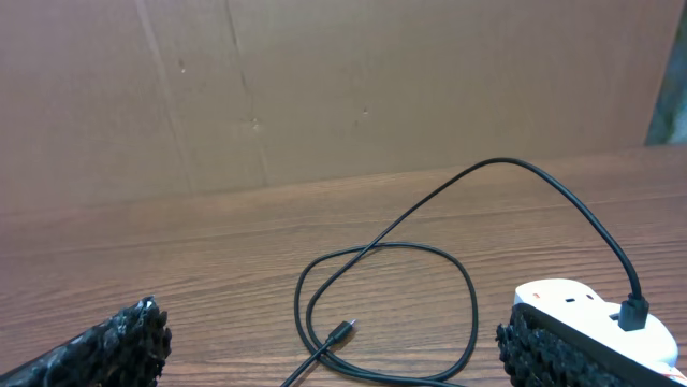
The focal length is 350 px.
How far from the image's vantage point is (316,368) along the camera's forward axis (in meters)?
0.293

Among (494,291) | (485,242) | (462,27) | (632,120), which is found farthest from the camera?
(632,120)

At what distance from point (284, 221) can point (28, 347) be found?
0.314m

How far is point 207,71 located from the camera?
575 millimetres

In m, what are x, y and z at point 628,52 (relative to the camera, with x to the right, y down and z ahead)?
(0.452, -0.219, 0.541)

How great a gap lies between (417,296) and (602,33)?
0.511 m

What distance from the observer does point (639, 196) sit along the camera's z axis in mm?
463

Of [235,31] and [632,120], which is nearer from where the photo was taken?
[235,31]

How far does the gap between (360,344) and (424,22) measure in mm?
470

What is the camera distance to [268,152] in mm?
629

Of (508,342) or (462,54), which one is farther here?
(462,54)

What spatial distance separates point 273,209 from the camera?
0.568 metres

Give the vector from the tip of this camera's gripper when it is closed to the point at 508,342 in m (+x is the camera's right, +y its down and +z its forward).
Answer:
(0.046, 0.006, 0.000)

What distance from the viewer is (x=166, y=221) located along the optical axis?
1.888 ft

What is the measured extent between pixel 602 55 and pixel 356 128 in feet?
1.327

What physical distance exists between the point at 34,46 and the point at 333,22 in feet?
1.614

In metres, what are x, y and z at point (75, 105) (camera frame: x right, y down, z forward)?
(-0.465, -0.151, 0.605)

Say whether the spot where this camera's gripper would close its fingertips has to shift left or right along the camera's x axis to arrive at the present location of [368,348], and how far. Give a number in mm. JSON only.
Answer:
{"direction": "right", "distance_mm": 25}

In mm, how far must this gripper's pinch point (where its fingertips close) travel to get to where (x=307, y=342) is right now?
245

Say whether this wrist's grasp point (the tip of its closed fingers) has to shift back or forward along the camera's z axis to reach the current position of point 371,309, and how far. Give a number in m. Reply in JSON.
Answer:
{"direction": "forward", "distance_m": 0.250}

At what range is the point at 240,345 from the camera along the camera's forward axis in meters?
0.326

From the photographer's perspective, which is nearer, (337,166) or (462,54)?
(462,54)

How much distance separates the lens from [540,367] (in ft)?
0.263

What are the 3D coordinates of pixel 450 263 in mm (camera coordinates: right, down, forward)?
(124, 81, 391)

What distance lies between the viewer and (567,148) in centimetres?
60.9

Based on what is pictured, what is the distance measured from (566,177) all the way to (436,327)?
37.2 centimetres

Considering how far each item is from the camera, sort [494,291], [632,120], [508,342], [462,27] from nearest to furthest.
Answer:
[508,342], [494,291], [462,27], [632,120]
